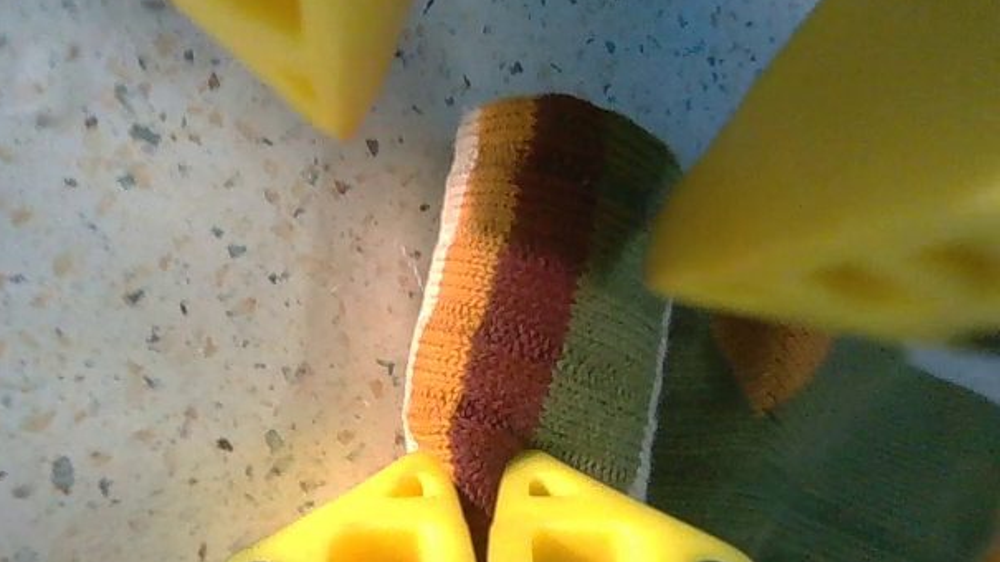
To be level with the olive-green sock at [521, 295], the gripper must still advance 0.5 inches.
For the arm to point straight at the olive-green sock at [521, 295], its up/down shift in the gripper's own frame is 1.0 inches up.
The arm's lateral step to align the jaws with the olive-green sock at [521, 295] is 0.2 inches right.
